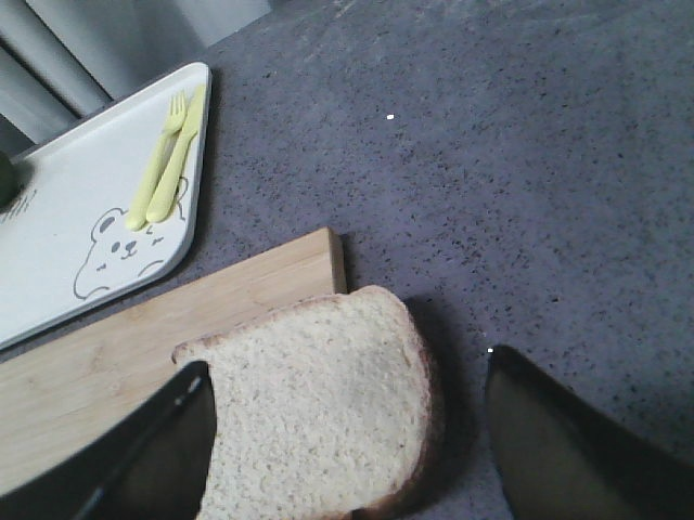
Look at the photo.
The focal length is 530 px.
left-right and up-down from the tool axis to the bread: 9 mm left; 76 mm down
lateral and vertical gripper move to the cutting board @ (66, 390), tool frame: 182 mm left; 136 mm down
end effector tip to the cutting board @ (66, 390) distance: 297 mm
